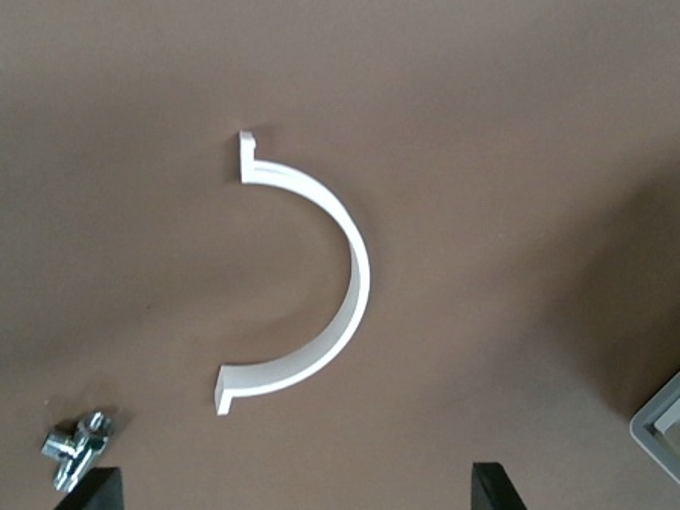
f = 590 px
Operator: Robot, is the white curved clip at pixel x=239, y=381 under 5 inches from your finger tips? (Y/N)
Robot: N
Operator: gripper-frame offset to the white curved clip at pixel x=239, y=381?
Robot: left 2.3 inches, down 1.9 inches, forward 9.6 inches
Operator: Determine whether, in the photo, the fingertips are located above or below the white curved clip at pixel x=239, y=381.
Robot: below
